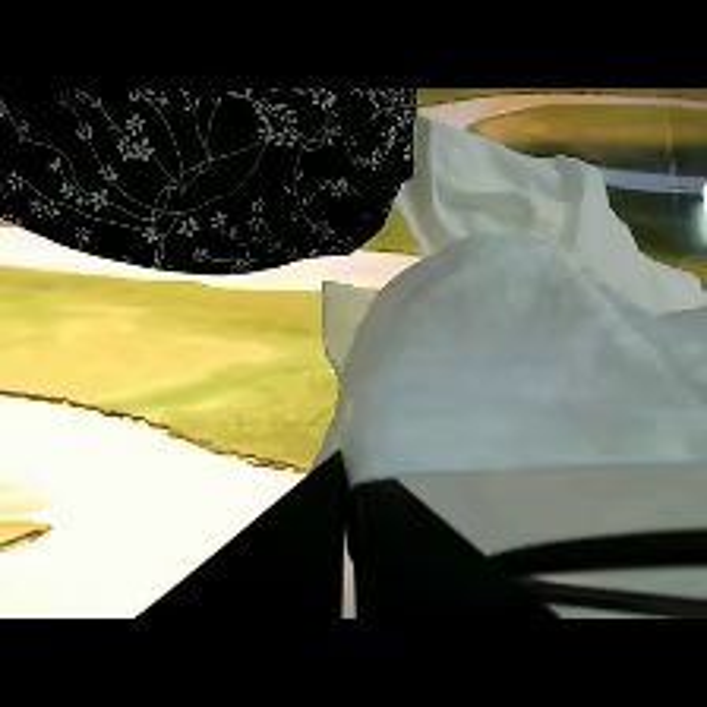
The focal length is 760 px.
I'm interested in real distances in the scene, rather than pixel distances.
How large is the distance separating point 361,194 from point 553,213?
0.342 feet

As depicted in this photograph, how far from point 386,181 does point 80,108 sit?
14.1cm

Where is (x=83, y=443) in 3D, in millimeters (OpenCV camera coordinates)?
(-106, 33, 326)

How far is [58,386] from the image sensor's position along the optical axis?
325mm

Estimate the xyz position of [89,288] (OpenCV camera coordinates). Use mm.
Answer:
(-105, -34, 332)

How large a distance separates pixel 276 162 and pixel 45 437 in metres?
0.152

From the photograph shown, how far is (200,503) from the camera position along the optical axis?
1.097 feet

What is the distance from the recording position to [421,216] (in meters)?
0.380

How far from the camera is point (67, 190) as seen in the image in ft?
1.053

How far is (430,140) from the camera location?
38.6 centimetres

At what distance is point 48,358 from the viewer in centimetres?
32.5

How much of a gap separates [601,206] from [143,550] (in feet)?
0.915

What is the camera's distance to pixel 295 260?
0.356m

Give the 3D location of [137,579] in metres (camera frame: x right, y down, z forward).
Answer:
(-0.082, 0.091, 0.324)

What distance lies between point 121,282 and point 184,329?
0.034 m

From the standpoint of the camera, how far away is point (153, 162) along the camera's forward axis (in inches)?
12.53

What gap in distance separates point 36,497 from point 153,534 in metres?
0.051

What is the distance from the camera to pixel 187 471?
0.335 m
